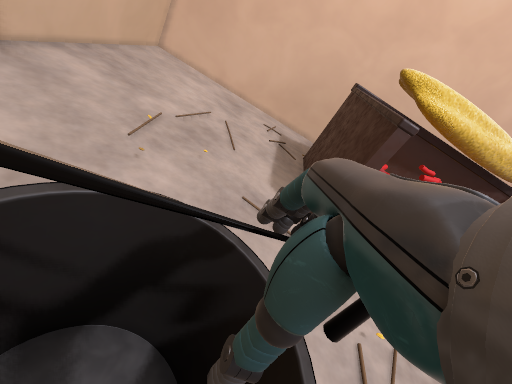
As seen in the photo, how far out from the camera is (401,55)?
176.5 centimetres

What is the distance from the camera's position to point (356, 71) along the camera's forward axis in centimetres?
185.1

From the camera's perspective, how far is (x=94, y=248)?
310 mm

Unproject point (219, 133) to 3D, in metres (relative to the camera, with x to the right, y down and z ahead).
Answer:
(-0.185, -0.297, 1.302)

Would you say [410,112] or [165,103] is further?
[410,112]

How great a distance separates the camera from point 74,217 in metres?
0.27

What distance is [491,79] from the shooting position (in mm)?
1755

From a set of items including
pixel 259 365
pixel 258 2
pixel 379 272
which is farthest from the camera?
pixel 258 2

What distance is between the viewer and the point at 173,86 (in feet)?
4.84

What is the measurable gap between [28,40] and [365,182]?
1.47 meters

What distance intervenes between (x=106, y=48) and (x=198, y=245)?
155.6cm

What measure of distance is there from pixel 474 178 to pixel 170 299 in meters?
1.87

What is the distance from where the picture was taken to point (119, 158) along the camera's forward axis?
776 millimetres

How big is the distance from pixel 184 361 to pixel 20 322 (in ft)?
0.74

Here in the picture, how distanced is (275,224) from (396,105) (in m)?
2.10

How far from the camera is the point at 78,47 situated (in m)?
1.22

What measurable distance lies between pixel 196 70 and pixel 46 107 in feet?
4.63

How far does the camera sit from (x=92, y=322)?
41.8 centimetres

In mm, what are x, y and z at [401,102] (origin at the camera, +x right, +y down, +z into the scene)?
(1079, -664, 1903)

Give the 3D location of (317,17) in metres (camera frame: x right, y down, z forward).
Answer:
(0.415, -1.179, 1.734)

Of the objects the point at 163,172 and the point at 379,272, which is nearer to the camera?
the point at 379,272

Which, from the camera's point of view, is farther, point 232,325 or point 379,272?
point 232,325

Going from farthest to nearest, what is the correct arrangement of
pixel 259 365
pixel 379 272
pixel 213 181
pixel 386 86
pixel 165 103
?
1. pixel 386 86
2. pixel 165 103
3. pixel 213 181
4. pixel 259 365
5. pixel 379 272
